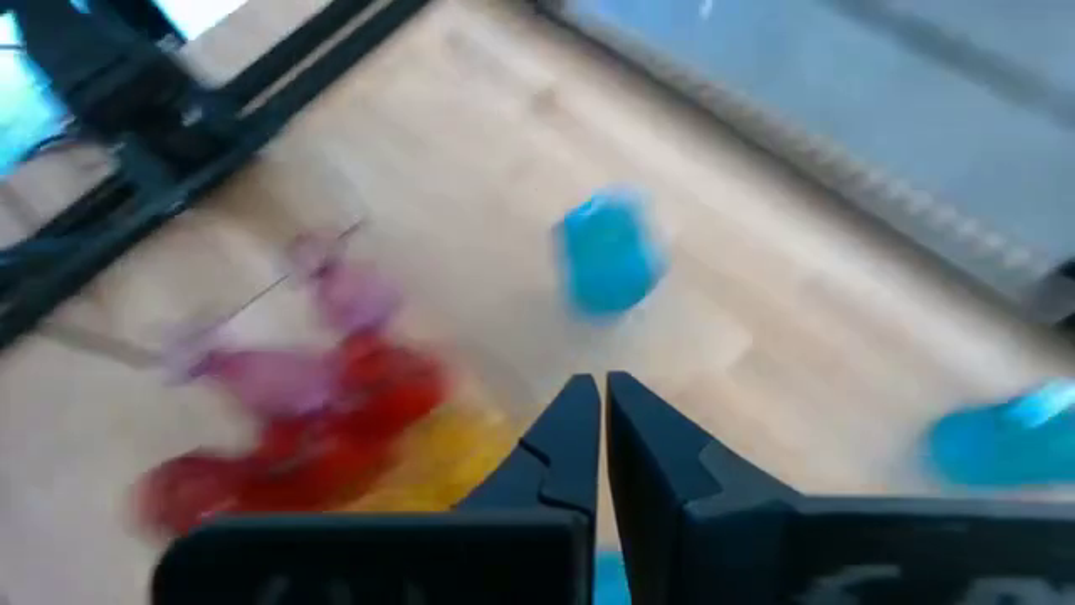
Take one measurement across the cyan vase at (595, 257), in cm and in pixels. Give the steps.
True size ≈ 7.3 cm
Opposite edges: (561, 272), (654, 233)
Size in pixels = √((654 - 561)² + (272 - 233)²) = 101 px
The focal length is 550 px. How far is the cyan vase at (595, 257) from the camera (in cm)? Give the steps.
Depth = focal length × true size / size in pixels = 550 × 7.3 / 101 = 39.8 cm
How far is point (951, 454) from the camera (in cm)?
40.9
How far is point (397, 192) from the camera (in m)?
0.55
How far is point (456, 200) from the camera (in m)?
0.54
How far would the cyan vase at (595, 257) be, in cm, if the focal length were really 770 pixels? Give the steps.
Depth = focal length × true size / size in pixels = 770 × 7.3 / 101 = 55.7 cm
